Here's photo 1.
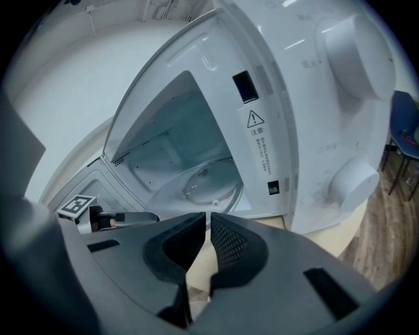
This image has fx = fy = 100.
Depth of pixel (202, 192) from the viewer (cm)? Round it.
Approximately 22 cm

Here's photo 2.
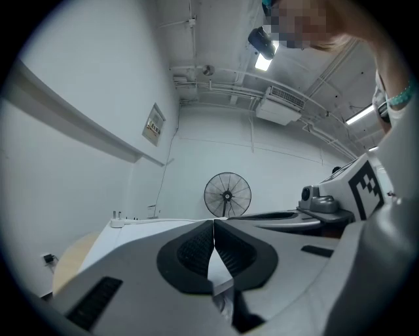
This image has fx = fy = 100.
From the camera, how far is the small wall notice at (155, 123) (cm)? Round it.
Approximately 136 cm

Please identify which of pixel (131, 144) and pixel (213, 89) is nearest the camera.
Pixel (131, 144)

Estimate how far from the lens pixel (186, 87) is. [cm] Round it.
Approximately 166 cm

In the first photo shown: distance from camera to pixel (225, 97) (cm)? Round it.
Approximately 7 cm

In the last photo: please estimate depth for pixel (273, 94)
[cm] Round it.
Approximately 139 cm

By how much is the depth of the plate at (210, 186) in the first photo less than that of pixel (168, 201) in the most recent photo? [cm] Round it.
153 cm

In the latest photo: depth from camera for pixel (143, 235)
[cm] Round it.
Approximately 18 cm

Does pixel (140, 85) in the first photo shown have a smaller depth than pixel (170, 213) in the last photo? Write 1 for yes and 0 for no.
1

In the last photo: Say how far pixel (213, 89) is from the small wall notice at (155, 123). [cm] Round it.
Approximately 139 cm

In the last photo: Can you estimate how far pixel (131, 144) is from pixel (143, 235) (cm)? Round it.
Approximately 114 cm

